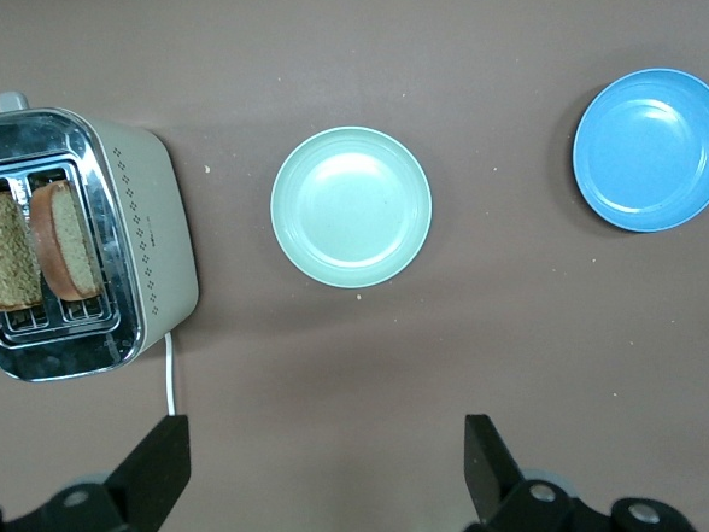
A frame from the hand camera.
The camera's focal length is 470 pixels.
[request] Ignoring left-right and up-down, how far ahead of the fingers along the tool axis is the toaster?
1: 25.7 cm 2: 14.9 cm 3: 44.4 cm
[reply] 1: 25.7 cm
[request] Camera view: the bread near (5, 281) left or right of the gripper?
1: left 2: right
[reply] 1: left
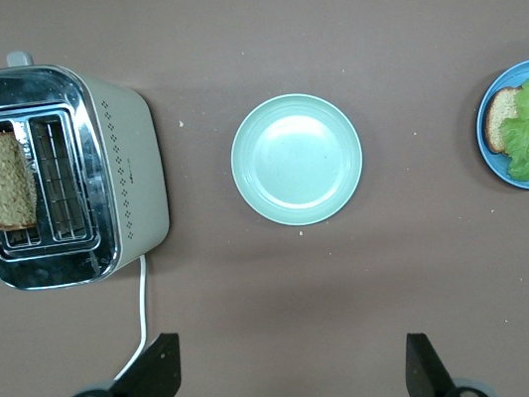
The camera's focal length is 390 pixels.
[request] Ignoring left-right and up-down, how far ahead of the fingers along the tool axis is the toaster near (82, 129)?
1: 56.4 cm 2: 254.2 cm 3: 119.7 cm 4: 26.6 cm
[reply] 4: 26.6 cm
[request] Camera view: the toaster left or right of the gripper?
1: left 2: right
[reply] 1: left
